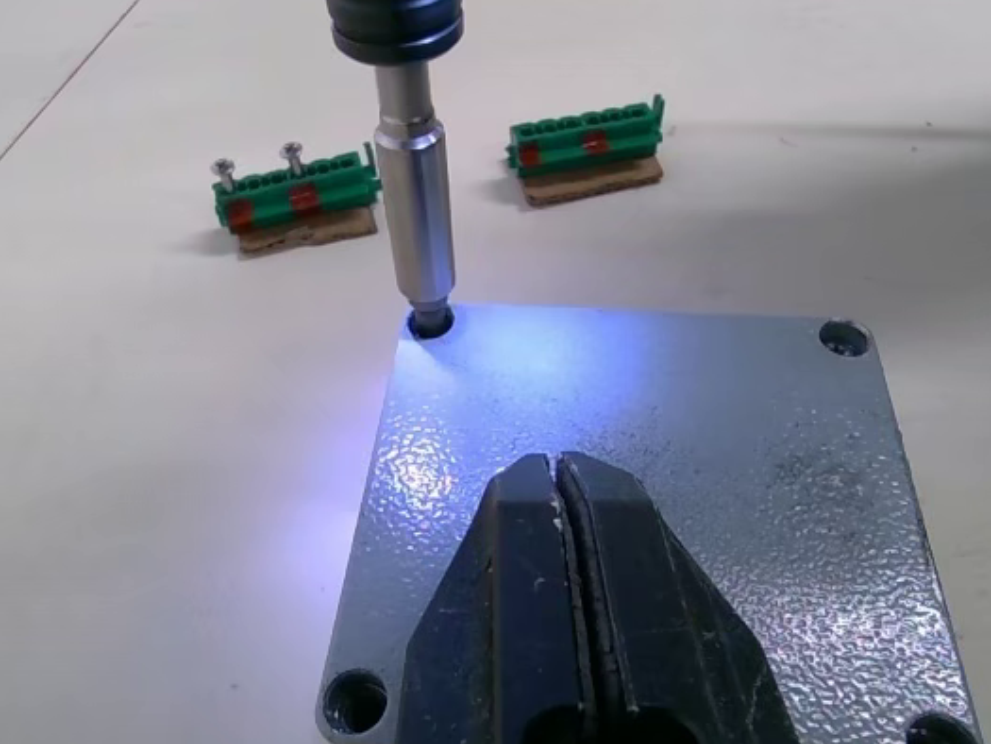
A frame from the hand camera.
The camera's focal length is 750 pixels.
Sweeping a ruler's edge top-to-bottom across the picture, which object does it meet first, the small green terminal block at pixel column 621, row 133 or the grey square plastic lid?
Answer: The small green terminal block
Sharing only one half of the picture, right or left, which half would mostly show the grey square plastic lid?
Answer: Right
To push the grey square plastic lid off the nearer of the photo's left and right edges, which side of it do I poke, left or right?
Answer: Left
